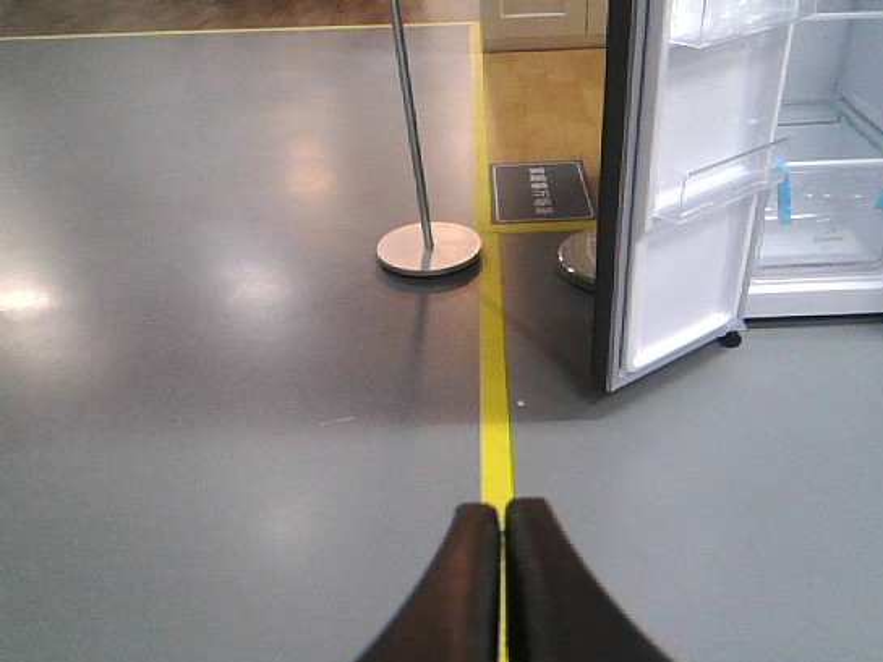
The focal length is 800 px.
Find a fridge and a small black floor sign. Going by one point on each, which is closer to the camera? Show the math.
Fridge: pixel (836, 122), depth ≈ 187.7 cm
Small black floor sign: pixel (530, 190), depth ≈ 242.8 cm
Depths: 187.7 < 242.8
Answer: fridge
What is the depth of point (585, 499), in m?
1.350
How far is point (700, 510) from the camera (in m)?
1.318
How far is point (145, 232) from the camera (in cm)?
228.4
